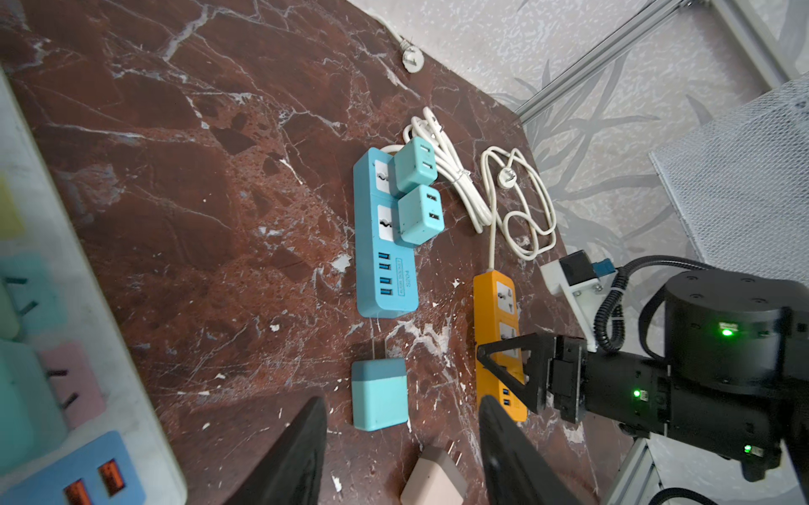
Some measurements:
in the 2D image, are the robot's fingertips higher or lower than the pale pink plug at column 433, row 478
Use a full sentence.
In the 2D image, the robot's fingertips appear higher than the pale pink plug at column 433, row 478.
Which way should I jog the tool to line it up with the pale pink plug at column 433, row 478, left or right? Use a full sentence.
With the gripper as reference, the pale pink plug at column 433, row 478 sits to the right.
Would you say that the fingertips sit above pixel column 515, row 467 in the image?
Yes.
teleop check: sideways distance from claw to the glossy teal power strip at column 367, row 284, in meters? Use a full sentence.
The side offset from the fingertips to the glossy teal power strip at column 367, row 284 works out to 0.031 meters left.
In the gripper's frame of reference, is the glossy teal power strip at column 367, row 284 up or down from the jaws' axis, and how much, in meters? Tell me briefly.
It's 0.051 meters down in the gripper's frame.
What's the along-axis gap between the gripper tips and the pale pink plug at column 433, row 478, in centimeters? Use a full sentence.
For the fingertips to be even with the pale pink plug at column 433, row 478, the arm must advance 6.2 centimeters.
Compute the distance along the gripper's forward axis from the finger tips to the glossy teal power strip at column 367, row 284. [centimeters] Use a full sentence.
The approach-axis offset between the TCP and the glossy teal power strip at column 367, row 284 is 15.0 centimeters.
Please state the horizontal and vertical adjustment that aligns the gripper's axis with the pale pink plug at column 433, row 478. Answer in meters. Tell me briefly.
It's 0.024 meters right and 0.165 meters down.
